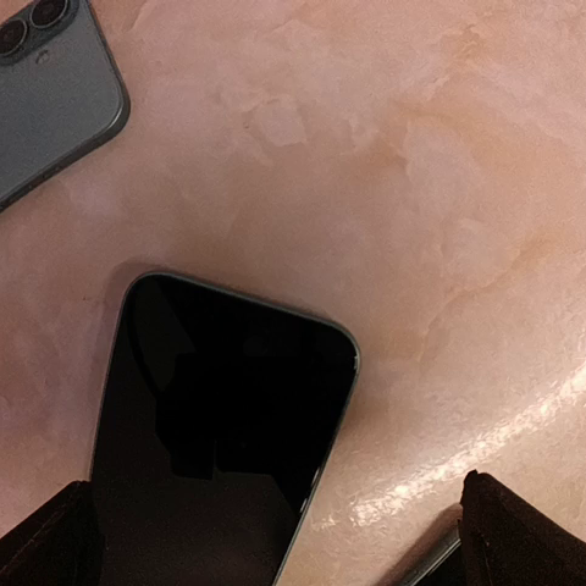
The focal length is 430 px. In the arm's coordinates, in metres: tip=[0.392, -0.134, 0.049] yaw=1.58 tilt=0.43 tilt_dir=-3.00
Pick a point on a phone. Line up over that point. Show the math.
Phone: at (34, 97)
Where the gripper would land: (283, 458)
Offset right in the image ≈ -0.082 m
Offset up in the image ≈ 0.119 m
Image right, in the arm's axes = (cos(yaw), sin(yaw)) = (cos(1.58), sin(1.58)) = (-0.009, 1.000)
Image up, in the arm's axes = (-sin(yaw), cos(yaw)) = (-1.000, -0.009)
Move = offset right × image right + offset up × image up = -0.082 × (-0.009, 1.000) + 0.119 × (-1.000, -0.009) = (-0.118, -0.083) m
New position = tip + move = (0.392, -0.134) + (-0.118, -0.083) = (0.274, -0.217) m
Distance to move = √((-0.118)² + (-0.083)²) = 0.144 m
Lined up before the move (within 0.02 m)? 0.144 ≥ 0.02, so no
